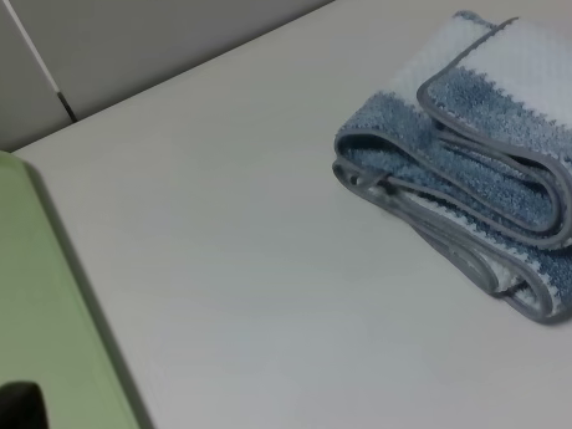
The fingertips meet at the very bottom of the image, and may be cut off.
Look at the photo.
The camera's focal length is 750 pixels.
<question>How far past the fingertips, in the pointing direction, is the towel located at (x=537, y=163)?</question>
<answer>12.5 inches.</answer>
<question>From the wrist camera, does the towel show up left or right of the gripper?</question>
<answer>Right.</answer>
